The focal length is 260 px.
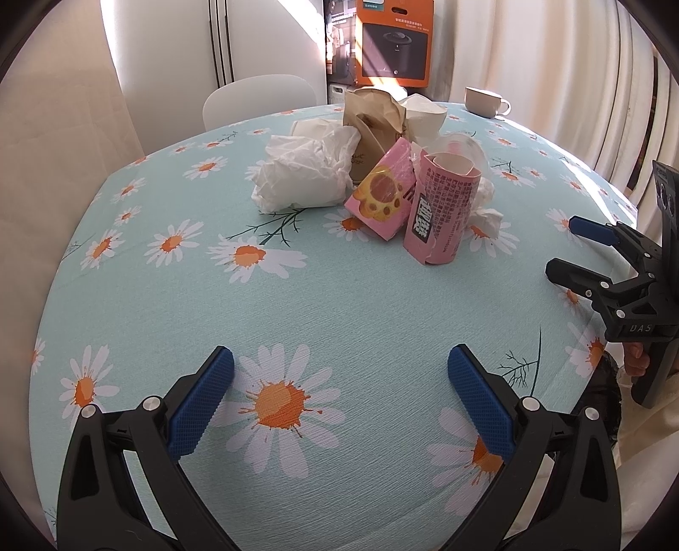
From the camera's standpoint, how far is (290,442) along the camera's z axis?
9.1cm

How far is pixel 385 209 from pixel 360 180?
7.5cm

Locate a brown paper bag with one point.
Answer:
(373, 122)

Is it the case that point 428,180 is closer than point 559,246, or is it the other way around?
point 428,180

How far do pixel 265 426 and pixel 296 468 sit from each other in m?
0.023

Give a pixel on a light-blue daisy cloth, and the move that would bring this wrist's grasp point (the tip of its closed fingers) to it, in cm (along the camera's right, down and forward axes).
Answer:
[297, 321], offset (-2.1, -1.2, 0.1)

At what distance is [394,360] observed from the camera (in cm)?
11.6

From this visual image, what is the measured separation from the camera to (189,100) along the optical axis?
81.3 centimetres

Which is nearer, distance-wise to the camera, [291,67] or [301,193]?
[301,193]

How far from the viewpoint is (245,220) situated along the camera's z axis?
0.192 meters

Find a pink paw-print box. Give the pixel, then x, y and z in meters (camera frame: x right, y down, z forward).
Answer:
[381, 194], at (0.027, -0.050, 0.155)

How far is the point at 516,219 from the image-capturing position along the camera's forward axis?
19.4cm

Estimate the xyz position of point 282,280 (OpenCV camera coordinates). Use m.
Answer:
(-0.033, 0.002, 0.150)

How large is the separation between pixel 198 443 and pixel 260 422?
0.033m

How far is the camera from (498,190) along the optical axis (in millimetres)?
228

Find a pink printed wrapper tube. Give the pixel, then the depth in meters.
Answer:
[444,211], 0.129 meters

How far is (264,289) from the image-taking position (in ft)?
0.478

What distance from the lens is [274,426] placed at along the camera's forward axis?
0.096m

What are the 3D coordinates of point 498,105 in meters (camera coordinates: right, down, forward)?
(0.409, -0.436, 0.467)

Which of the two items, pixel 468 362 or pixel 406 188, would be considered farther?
pixel 406 188
